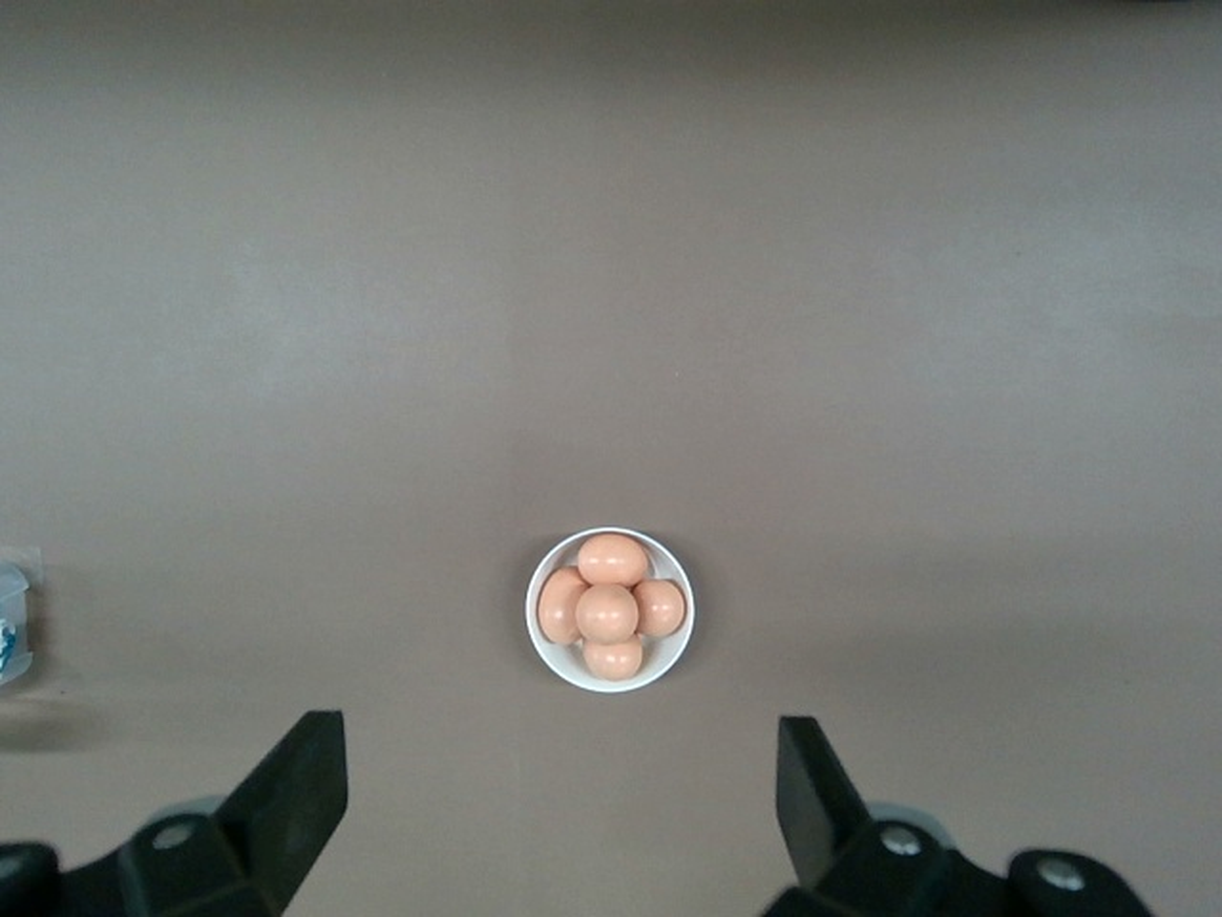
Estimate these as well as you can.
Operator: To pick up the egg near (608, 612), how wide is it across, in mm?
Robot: roughly 42 millimetres
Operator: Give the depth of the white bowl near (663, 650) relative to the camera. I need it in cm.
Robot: roughly 53.6 centimetres
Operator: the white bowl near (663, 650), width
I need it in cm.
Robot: roughly 12.0 centimetres
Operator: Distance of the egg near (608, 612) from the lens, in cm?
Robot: roughly 50.7 centimetres
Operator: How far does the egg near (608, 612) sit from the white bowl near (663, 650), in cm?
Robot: roughly 6.0 centimetres
